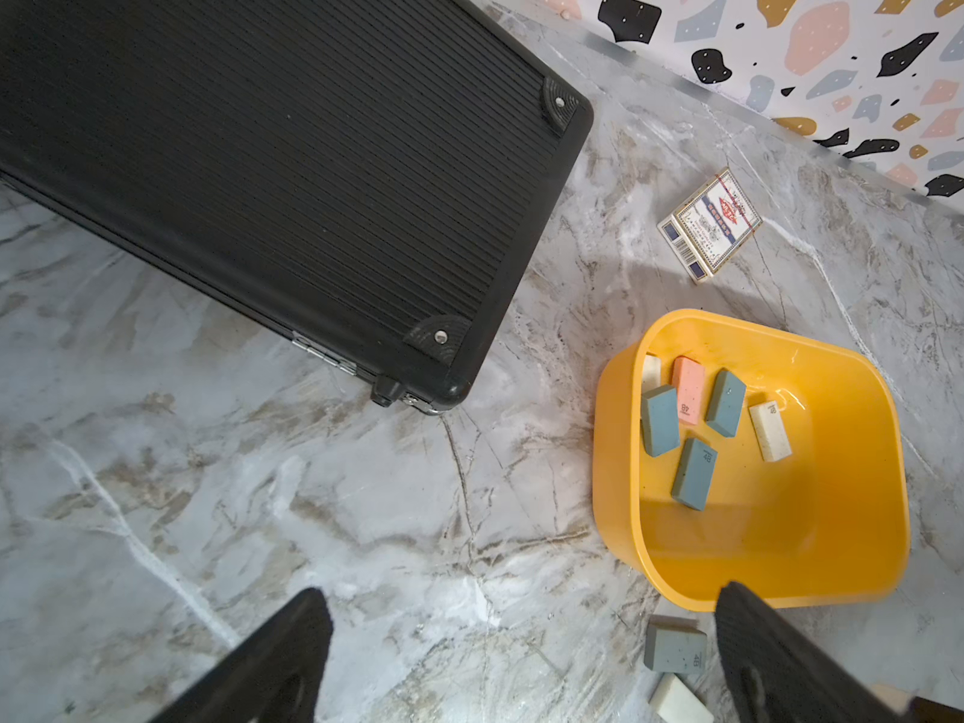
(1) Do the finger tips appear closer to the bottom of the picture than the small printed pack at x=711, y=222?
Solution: Yes.
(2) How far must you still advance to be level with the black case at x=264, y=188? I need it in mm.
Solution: It's 135 millimetres.
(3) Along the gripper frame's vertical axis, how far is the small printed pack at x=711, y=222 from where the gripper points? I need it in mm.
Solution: You'd move 41 millimetres up.
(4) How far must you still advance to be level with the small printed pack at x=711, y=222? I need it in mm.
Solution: It's 292 millimetres.
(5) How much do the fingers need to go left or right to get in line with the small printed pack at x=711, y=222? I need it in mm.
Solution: Probably 156 millimetres right.
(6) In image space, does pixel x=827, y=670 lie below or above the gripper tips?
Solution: Pixel x=827, y=670 appears below the gripper tips in the image.
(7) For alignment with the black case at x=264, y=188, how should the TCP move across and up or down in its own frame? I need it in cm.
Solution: Go 11.5 centimetres left and 7.5 centimetres up.
